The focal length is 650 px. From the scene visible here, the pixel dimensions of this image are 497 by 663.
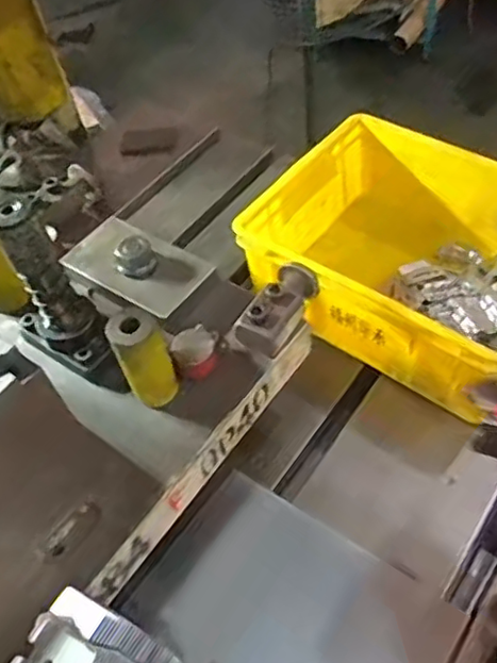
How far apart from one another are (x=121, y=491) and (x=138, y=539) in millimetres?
44

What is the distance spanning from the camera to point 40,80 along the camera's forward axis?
34.9 centimetres

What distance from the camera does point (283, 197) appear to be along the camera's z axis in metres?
0.799

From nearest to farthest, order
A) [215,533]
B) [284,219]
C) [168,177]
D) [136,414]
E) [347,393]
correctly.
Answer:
[136,414] → [215,533] → [347,393] → [284,219] → [168,177]

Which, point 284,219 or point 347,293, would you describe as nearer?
point 347,293

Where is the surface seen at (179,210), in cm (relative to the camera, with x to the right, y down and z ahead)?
(-9.8, -17.4, 93.9)

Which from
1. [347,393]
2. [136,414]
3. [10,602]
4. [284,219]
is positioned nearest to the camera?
[10,602]

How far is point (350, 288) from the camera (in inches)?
26.02

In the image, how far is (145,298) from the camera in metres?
0.658

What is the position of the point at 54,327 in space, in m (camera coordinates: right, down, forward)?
(-0.177, -0.004, 0.614)

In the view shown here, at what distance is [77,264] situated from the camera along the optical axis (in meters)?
0.694

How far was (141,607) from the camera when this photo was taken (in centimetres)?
61.7

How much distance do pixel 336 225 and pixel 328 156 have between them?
0.091m

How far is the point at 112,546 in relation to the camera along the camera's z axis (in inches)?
21.06

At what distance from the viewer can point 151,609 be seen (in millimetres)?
621

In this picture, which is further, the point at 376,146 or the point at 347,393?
the point at 376,146

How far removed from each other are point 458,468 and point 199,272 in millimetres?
331

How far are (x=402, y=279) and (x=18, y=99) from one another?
1.820 feet

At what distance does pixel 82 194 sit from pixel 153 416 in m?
0.308

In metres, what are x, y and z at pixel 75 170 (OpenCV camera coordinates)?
(-0.204, -0.190, 0.783)

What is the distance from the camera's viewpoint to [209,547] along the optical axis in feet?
2.157

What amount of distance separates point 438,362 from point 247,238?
254 millimetres

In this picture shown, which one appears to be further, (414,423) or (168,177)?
(168,177)
